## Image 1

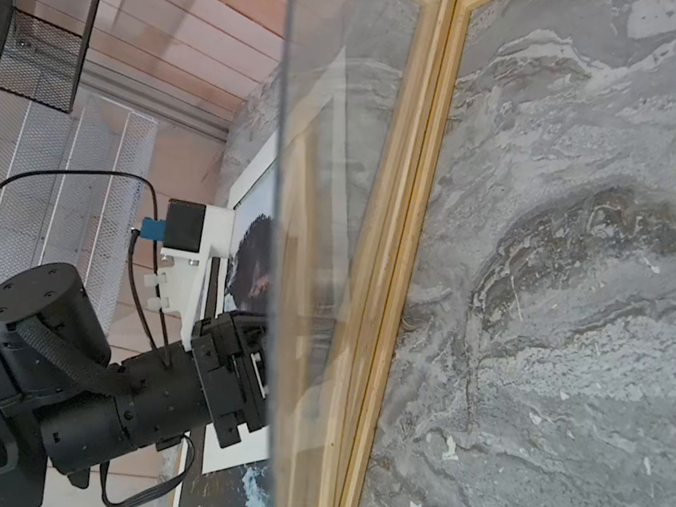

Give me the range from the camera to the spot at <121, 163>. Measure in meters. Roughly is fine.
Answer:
0.73
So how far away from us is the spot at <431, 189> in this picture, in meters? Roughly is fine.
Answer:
0.39
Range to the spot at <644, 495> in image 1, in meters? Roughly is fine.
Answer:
0.23
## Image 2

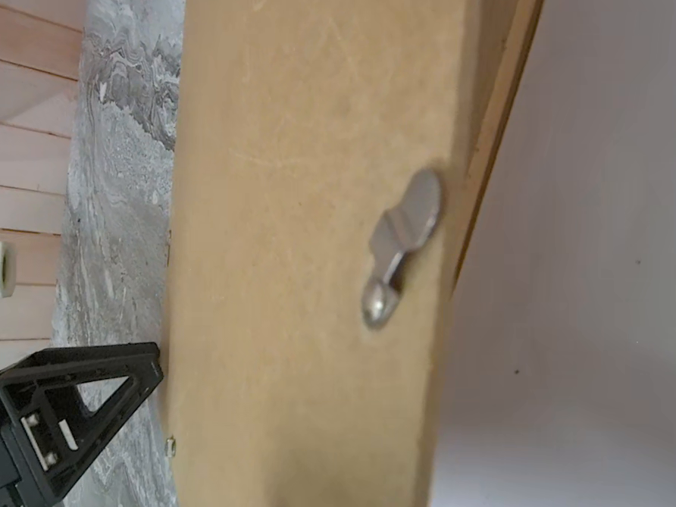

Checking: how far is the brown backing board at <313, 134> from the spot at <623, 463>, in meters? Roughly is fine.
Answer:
0.11
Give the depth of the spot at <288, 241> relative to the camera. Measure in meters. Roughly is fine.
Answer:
0.10
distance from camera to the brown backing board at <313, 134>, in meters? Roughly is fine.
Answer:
0.09
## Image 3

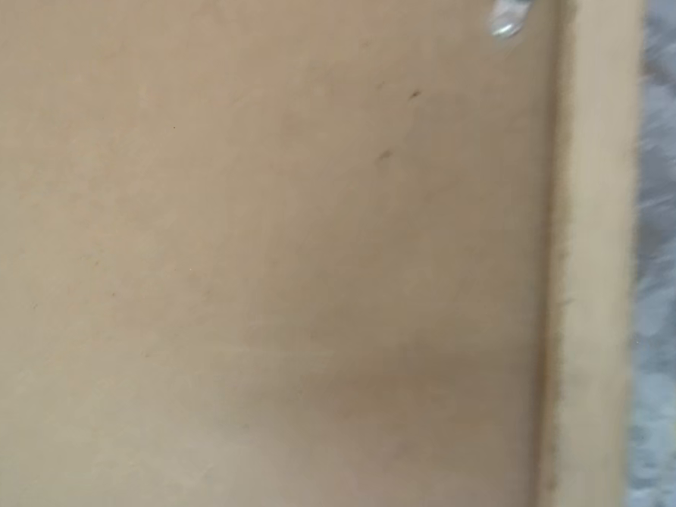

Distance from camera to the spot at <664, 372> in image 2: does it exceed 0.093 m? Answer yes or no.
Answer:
Yes.
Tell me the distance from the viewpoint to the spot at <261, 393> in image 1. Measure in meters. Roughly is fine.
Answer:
0.31
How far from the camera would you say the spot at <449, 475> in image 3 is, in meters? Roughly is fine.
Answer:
0.14
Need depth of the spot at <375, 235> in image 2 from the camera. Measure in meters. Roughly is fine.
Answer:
0.07
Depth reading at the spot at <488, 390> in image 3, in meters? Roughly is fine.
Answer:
0.14
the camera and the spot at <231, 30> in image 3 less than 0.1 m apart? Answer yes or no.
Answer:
No.
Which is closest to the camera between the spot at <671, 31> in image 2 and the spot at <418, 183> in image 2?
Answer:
spot at <418, 183> in image 2
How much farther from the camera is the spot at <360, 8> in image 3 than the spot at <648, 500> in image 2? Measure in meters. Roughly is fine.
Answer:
0.02
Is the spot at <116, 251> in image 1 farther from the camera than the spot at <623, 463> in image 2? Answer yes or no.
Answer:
Yes.
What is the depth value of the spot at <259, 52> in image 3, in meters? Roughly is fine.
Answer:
0.16
